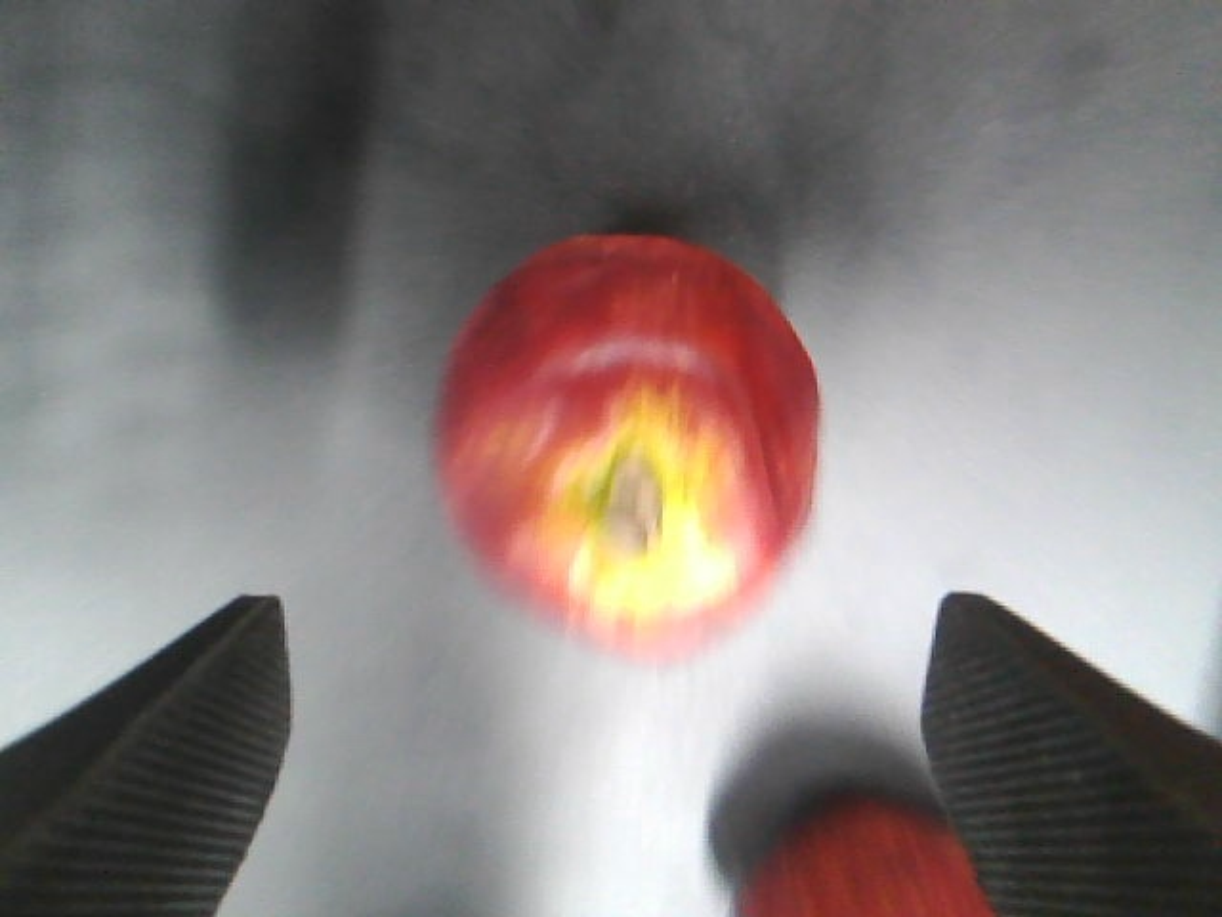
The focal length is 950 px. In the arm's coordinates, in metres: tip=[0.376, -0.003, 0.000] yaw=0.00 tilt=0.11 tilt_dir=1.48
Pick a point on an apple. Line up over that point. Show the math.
Apple: at (631, 409)
Spot straight below the gripper: (603, 593)
Error right in the image ≈ 0.004 m
Error up in the image ≈ 0.027 m
Image right, in the arm's axes = (cos(yaw), sin(yaw)) = (cos(0.00), sin(0.00)) = (1.000, 0.000)
Image up, in the arm's axes = (-sin(yaw), cos(yaw)) = (0.000, 1.000)
Move = error right * image right + error up * image up = 0.004 * (1.000, 0.000) + 0.027 * (0.000, 1.000) = (0.004, 0.027) m
New position = tip + move = (0.376, -0.003) + (0.004, 0.027) = (0.380, 0.024) m
Distance to move = sqrt(0.004^2 + 0.027^2) = 0.027 m
Lined up before the move (within 0.02 m)? 0.027 >= 0.02, so no
